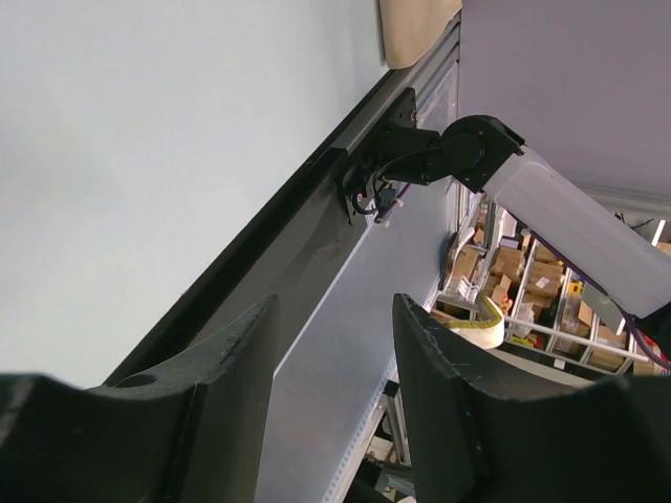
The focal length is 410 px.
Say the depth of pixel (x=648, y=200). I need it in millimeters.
around 681 mm
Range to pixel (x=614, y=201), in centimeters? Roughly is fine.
around 70 cm
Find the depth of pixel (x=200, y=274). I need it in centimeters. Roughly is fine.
around 29 cm
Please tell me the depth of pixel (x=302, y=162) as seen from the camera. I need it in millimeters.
around 370 mm
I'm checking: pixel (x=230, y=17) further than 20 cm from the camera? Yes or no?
yes
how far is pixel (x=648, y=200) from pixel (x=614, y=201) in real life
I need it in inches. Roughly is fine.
around 2 in
